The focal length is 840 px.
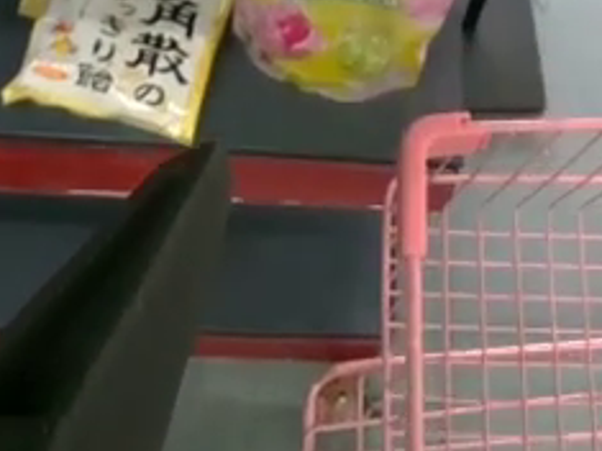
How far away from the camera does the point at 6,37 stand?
0.666 m

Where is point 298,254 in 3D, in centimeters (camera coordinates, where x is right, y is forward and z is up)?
(0.1, 103.8, -3.6)

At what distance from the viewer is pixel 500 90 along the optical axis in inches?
48.01

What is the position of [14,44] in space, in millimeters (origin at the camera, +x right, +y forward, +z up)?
(-202, 664, 132)

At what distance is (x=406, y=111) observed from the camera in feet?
2.206

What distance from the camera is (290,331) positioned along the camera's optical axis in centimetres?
101.6

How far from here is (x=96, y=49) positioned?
2.106 ft

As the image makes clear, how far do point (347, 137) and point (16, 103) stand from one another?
0.233m

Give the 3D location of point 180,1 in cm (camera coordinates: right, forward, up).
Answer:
(-8.7, 66.2, 16.9)

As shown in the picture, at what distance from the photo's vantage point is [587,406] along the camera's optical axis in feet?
3.421

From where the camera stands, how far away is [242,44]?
67.7 cm

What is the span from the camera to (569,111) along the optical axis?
125.7 centimetres

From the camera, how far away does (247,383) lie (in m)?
1.082

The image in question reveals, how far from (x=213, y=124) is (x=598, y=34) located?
877mm

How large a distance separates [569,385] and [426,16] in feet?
2.144
